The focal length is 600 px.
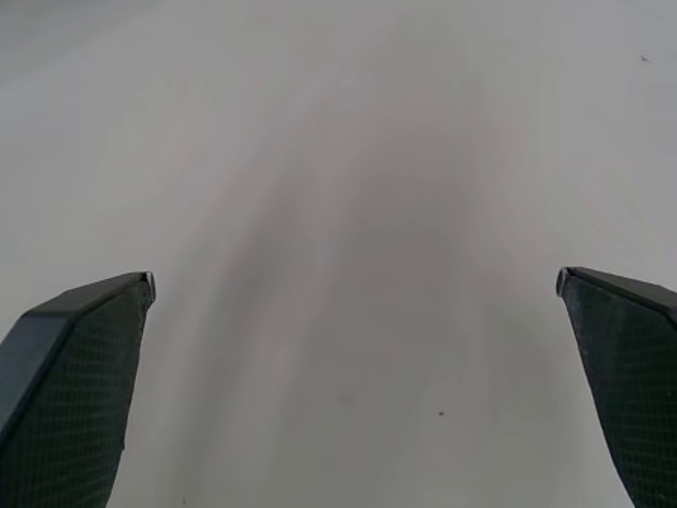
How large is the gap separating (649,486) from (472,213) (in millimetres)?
149

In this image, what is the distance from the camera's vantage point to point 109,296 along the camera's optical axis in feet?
0.281

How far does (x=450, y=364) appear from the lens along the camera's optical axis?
17.3 cm

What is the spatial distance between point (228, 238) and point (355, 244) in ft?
0.151

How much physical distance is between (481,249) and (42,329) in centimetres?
15.9

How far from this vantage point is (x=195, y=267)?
8.10 inches

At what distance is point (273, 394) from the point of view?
6.74 inches

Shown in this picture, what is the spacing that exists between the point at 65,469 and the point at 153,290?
0.051 m

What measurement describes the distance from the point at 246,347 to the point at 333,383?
0.030 metres

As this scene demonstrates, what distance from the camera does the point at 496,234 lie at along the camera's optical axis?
20.9cm

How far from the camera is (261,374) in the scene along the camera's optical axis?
0.176 meters

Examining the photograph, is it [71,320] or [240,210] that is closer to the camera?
[71,320]

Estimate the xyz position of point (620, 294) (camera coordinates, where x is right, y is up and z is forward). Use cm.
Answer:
(3.9, -0.6, 8.4)

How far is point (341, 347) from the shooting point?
18.1 centimetres

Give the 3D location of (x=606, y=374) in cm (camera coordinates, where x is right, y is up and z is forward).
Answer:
(3.9, -1.8, 8.8)

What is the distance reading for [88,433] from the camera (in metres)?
0.072

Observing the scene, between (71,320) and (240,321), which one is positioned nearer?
(71,320)

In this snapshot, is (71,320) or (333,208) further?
(333,208)

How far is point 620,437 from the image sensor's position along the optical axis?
0.273 feet

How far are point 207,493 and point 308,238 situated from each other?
95 millimetres

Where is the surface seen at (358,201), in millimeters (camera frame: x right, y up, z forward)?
(7, 20, 225)
